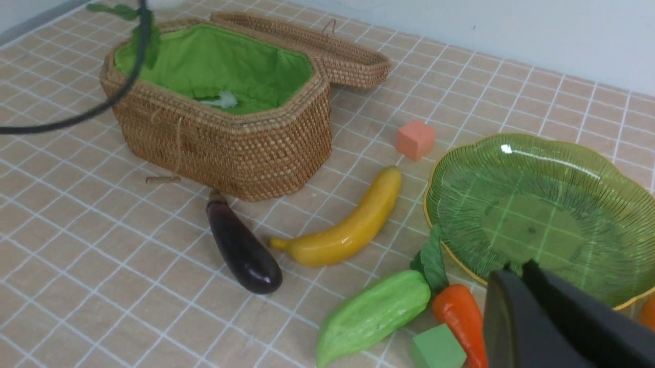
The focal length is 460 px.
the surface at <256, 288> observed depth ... 18.0 in
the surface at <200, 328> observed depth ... 17.8 in
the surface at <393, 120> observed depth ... 26.1 in
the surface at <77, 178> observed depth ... 23.5 in
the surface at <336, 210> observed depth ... 21.6 in
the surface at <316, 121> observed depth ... 21.2 in
